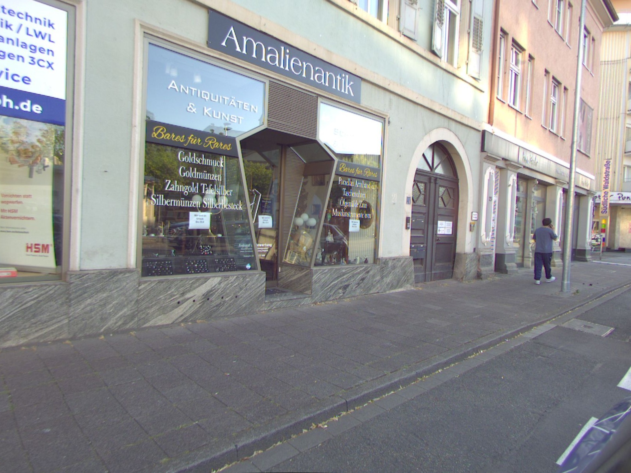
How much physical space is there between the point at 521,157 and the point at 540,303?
6230mm

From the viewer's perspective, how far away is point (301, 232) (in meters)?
7.53

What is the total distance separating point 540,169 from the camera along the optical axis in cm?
1380

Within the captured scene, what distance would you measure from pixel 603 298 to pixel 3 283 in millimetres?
10342

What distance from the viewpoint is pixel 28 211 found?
3.96 m

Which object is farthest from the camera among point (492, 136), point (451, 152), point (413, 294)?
point (492, 136)

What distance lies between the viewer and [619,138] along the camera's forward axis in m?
31.9

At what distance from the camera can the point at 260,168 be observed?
11774mm

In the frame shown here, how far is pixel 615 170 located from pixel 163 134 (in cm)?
3740

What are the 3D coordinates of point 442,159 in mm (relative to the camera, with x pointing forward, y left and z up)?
(9770, -3084, 1825)

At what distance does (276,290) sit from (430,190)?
4876 millimetres

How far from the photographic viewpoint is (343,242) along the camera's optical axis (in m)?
8.80

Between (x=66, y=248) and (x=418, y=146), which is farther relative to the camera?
(x=418, y=146)

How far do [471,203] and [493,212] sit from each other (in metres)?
0.88

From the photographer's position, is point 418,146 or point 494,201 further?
point 494,201

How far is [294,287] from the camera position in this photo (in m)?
6.66

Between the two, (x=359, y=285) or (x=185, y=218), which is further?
(x=185, y=218)

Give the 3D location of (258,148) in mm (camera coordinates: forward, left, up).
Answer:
(11868, 1748, 2597)

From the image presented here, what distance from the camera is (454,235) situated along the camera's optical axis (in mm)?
10320

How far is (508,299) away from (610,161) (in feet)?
85.6

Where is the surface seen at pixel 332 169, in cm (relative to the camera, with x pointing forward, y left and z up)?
(664, -28, 109)

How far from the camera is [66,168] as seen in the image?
3893mm

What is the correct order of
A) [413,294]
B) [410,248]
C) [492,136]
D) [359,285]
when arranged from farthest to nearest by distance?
1. [492,136]
2. [410,248]
3. [413,294]
4. [359,285]
